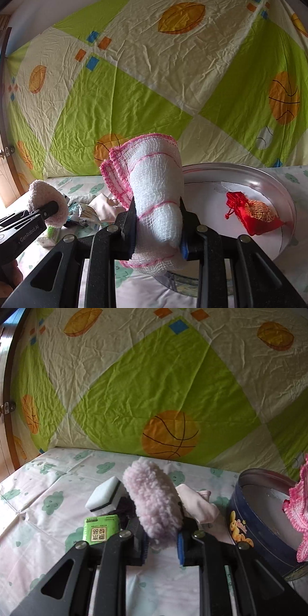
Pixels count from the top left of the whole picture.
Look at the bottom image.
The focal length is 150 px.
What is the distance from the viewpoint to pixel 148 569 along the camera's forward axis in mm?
145

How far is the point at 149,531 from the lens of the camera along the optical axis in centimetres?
7.9

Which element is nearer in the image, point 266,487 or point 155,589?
point 155,589

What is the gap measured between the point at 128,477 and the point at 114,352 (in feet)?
1.16

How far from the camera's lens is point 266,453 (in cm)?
34.9

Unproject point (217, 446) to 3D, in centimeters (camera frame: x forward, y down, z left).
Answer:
(36.6, -4.4, -17.2)

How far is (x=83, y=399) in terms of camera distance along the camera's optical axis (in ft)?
1.15

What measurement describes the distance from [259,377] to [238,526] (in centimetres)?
34.7

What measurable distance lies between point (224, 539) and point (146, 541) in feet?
0.58

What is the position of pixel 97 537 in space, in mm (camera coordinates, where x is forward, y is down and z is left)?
(150, 91, 71)

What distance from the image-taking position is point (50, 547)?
14.4 cm

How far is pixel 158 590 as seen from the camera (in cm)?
11.8

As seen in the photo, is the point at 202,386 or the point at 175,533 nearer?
the point at 175,533

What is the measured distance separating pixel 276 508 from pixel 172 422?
1.094 ft

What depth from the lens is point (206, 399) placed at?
30.2 cm

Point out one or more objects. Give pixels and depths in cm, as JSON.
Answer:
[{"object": "crumpled green-and-cream hanging bedsheet", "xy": [166, 386], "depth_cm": 30.5}]

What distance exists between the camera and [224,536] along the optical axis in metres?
0.19
